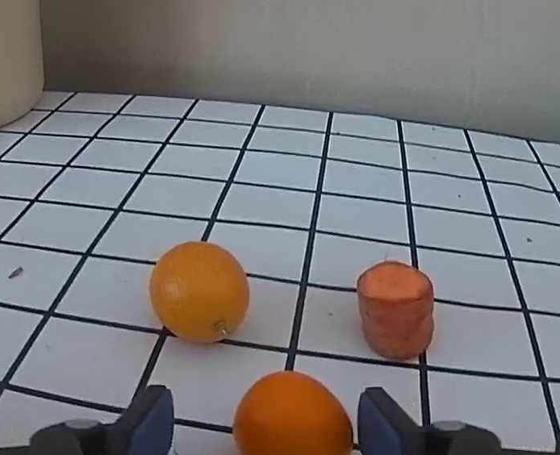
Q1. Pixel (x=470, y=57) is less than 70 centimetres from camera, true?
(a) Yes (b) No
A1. a

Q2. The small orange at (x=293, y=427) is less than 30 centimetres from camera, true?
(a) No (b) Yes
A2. b

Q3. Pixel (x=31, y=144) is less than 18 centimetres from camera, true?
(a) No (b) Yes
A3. a

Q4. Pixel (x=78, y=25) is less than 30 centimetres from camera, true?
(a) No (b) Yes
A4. a

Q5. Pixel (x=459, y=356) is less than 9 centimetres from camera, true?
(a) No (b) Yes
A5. a

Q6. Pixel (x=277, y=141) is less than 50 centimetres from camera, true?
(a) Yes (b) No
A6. a

